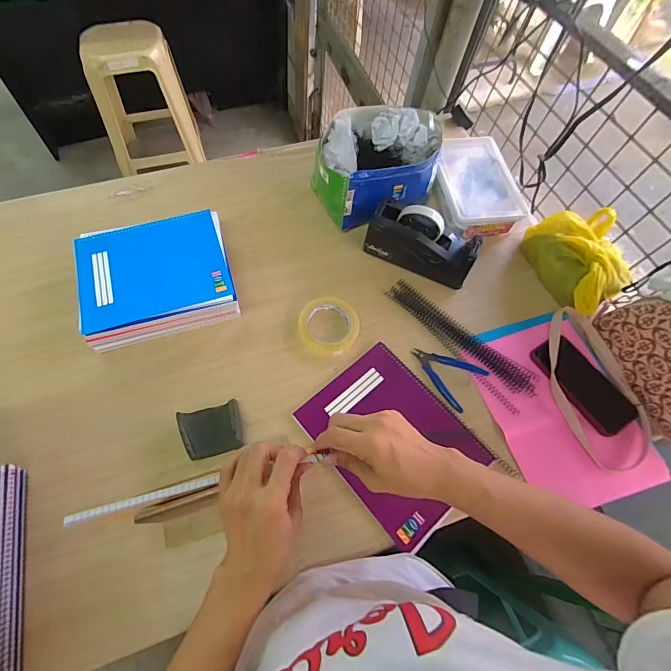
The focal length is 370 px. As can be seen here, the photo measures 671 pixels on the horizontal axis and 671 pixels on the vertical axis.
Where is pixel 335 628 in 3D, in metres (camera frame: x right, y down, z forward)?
(-0.003, 0.199, 0.270)

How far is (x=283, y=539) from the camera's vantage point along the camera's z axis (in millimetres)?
334

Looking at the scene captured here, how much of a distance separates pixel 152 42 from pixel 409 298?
184.0 cm

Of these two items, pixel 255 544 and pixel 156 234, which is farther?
pixel 156 234

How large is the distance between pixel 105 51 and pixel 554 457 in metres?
2.24

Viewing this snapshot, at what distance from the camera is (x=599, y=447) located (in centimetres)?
65.1

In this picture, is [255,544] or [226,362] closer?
[255,544]

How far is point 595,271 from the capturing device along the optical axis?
68.4 cm

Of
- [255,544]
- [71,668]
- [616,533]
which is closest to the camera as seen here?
[255,544]

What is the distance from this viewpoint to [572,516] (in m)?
0.37

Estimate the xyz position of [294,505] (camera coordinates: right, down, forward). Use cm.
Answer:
(-4.2, 16.1, 36.5)

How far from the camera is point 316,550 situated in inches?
21.70

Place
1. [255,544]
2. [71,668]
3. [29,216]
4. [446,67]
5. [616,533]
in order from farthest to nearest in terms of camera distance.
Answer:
[446,67]
[29,216]
[71,668]
[616,533]
[255,544]

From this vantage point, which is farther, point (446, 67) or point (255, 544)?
point (446, 67)

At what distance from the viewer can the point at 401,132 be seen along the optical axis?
28.33 inches

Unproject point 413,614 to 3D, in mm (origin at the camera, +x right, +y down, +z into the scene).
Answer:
(46, 171, 247)

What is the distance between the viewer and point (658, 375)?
0.65 meters

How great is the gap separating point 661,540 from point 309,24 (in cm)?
226.4

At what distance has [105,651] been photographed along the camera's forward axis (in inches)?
18.63

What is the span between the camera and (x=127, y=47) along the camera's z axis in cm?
156.5

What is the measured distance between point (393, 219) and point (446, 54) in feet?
1.68

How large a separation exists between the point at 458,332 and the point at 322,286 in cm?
26.6

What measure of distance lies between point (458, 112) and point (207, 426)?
3.306ft
